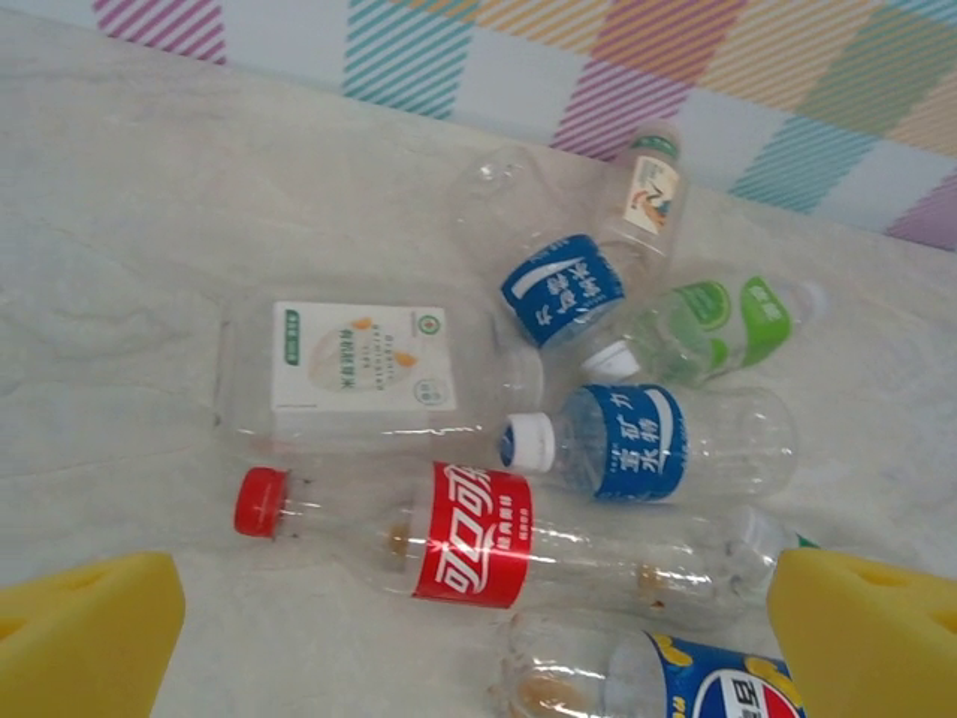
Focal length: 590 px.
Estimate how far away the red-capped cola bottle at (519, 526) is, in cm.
25.6
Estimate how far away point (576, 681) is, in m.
0.249
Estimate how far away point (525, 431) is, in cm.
29.6
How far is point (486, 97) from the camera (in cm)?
46.1
